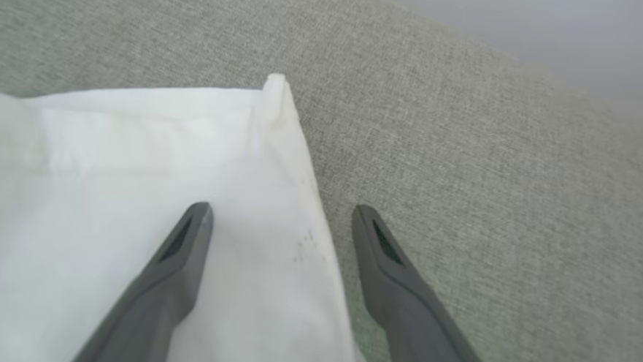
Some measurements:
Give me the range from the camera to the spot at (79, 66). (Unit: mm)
115 mm.
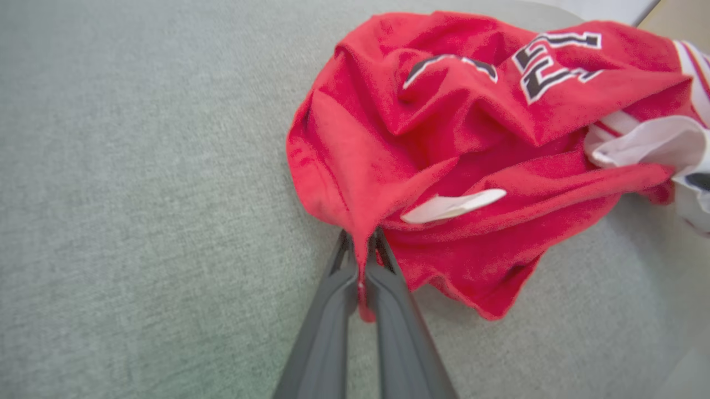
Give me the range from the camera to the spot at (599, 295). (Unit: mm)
152 mm.
